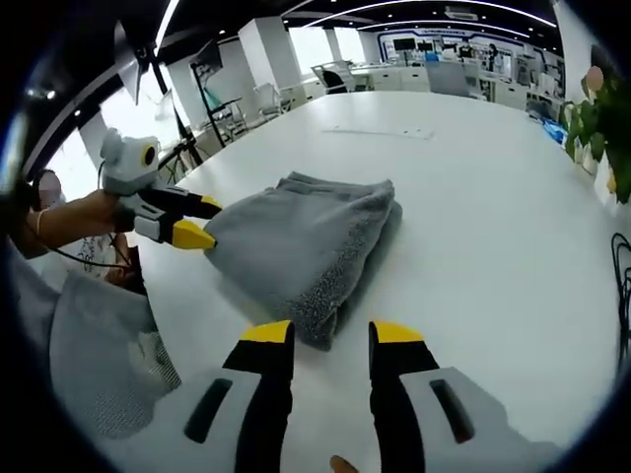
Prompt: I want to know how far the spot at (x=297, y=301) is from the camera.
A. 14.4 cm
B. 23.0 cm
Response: A

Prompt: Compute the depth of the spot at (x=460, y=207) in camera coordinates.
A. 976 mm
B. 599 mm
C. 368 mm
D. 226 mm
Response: D

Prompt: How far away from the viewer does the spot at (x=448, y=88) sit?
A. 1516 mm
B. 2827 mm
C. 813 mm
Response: A

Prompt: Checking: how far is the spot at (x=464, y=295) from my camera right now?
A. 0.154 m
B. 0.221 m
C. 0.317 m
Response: A

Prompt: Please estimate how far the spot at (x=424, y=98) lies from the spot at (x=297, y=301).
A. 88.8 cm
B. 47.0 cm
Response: A

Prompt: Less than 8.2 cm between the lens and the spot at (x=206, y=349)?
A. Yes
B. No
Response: B

